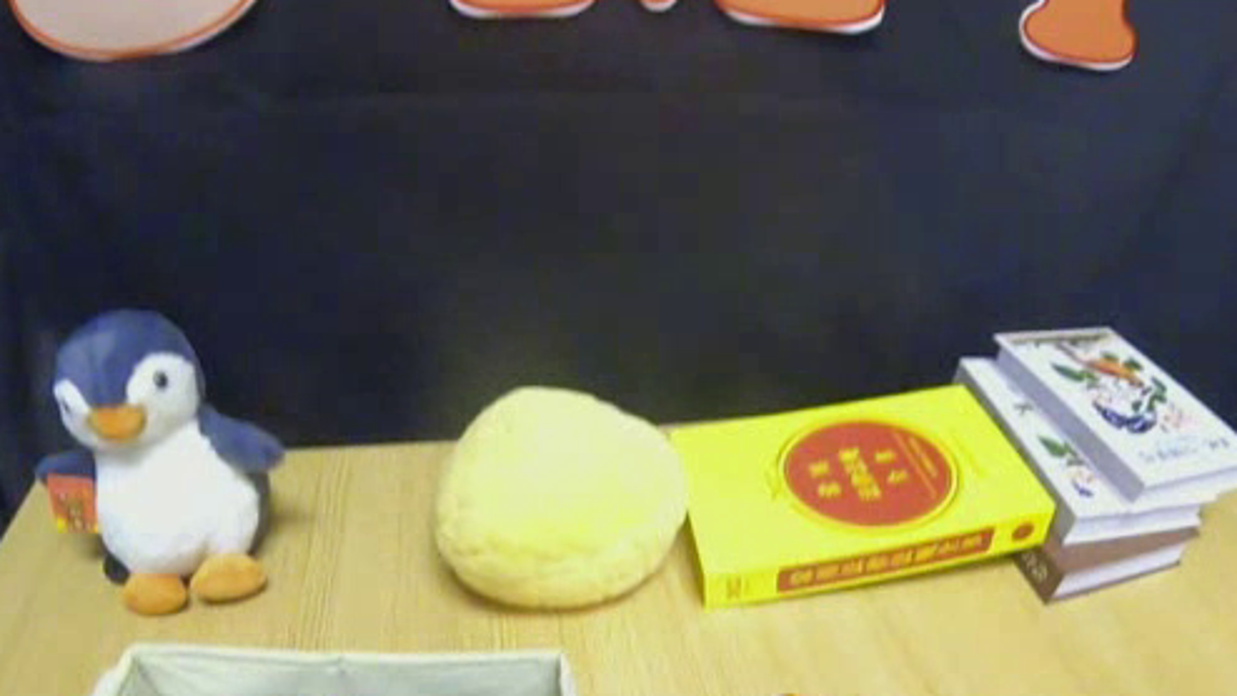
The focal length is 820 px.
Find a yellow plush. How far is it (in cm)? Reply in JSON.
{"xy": [567, 469], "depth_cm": 49.2}
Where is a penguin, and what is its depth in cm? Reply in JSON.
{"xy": [176, 461], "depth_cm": 49.3}
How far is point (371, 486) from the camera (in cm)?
64.9
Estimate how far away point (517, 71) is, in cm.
61.1
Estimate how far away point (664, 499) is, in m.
0.516
